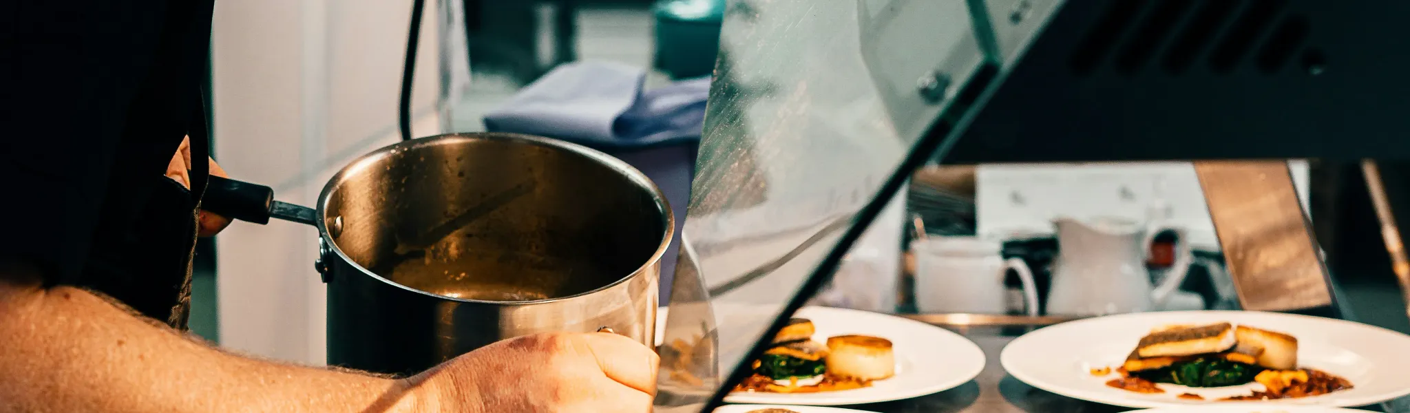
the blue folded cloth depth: 1.44 m
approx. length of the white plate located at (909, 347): 0.24 m
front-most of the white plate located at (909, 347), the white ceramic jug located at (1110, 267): the white plate
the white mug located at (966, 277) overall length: 0.12 m
